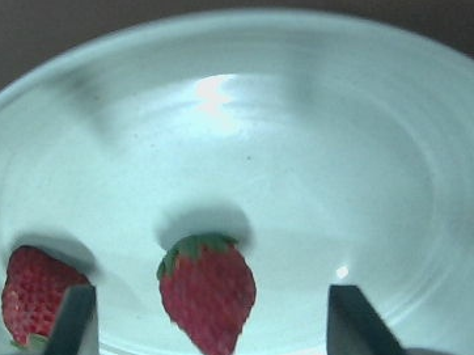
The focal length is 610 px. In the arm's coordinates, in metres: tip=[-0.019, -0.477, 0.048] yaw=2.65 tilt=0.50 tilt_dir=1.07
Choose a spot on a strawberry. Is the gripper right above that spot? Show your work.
Strawberry: pixel (207, 286)
Spot straight below the gripper: (208, 201)
Offset right in the image: about -0.001 m
Offset up in the image: about -0.024 m
Image right, in the arm's axes = (cos(yaw), sin(yaw)) = (cos(2.65), sin(2.65)) = (-0.882, 0.472)
Image up, in the arm's axes = (-sin(yaw), cos(yaw)) = (-0.472, -0.882)
Move = offset right * image right + offset up * image up = -0.001 * (-0.882, 0.472) + (-0.024) * (-0.472, -0.882) = (0.012, 0.021) m
Goal = tip + move = (-0.019, -0.477) + (0.012, 0.021) = (-0.007, -0.456) m
Distance to move = sqrt(0.012^2 + 0.021^2) = 0.024 m
Lined up (within 0.02 m)? 0.024 >= 0.02, so no
